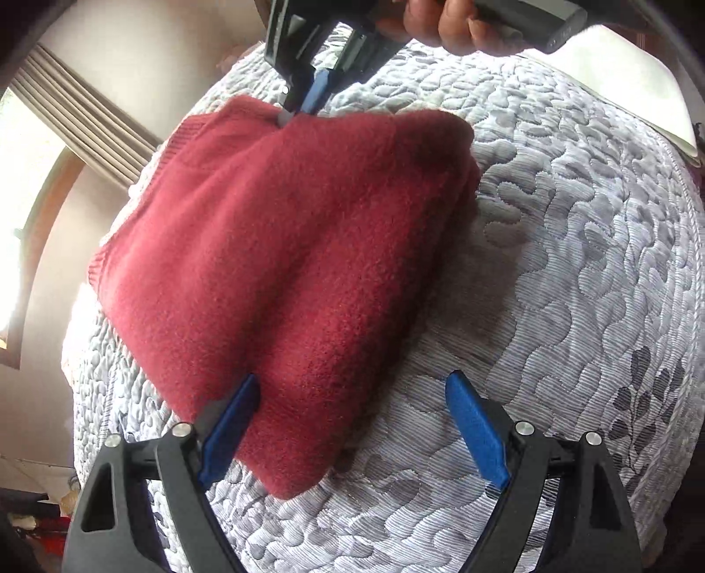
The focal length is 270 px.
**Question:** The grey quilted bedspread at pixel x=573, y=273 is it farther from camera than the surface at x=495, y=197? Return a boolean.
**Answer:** false

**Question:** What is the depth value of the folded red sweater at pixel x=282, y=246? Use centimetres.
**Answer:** 12.5 cm

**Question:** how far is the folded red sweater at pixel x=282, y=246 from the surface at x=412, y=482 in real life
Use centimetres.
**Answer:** 13.7 cm

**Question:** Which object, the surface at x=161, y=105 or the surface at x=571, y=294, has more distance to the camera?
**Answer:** the surface at x=161, y=105

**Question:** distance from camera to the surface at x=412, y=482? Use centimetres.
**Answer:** 11.5 cm

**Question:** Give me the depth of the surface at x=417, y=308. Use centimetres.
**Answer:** 13.9 cm

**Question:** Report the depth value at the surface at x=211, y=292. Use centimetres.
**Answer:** 12.4 cm

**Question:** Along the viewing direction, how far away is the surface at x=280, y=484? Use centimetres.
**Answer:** 11.1 cm

